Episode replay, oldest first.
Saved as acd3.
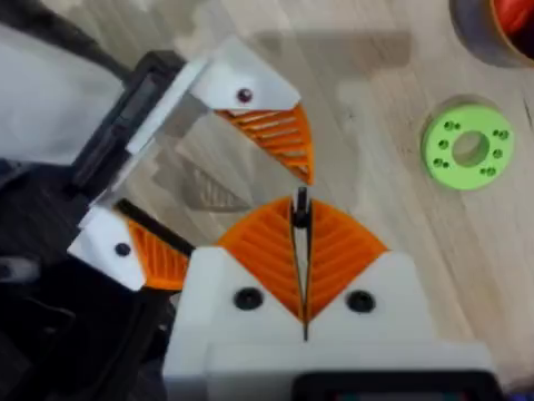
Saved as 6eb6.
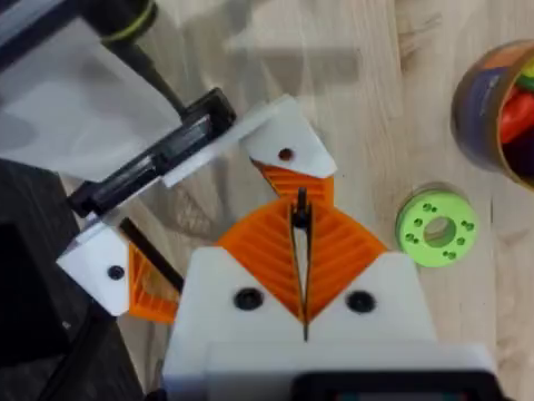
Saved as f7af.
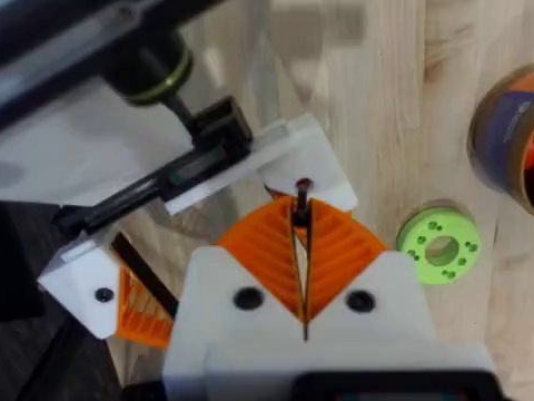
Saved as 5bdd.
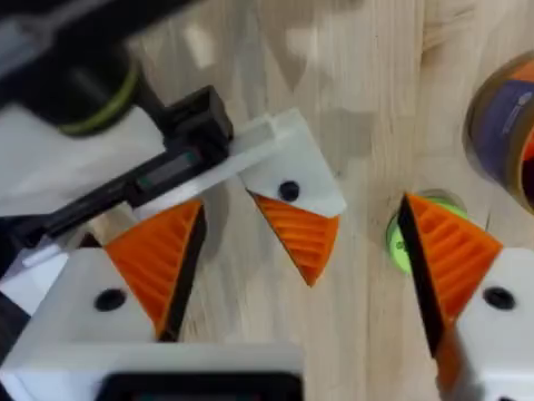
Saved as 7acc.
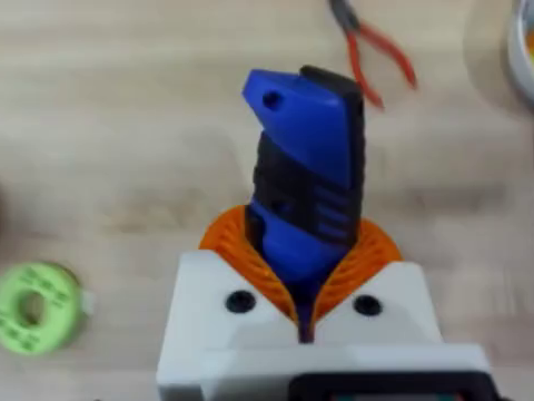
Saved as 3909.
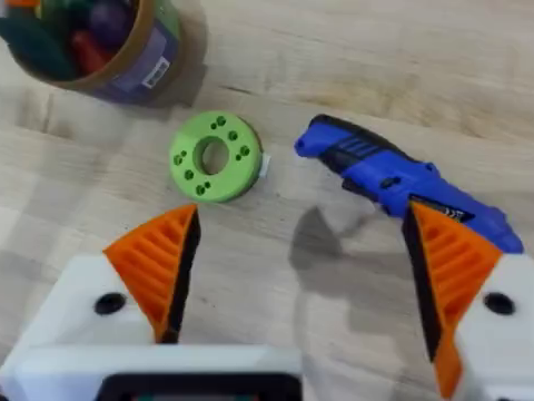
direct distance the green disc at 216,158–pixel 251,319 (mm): 161
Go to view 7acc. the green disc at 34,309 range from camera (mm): 444
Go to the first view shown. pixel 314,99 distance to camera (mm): 406
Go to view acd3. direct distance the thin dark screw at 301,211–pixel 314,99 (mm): 245
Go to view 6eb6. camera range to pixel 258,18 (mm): 382
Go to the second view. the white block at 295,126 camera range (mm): 236
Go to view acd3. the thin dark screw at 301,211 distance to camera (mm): 188
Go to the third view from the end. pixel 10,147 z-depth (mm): 106
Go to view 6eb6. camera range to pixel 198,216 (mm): 442
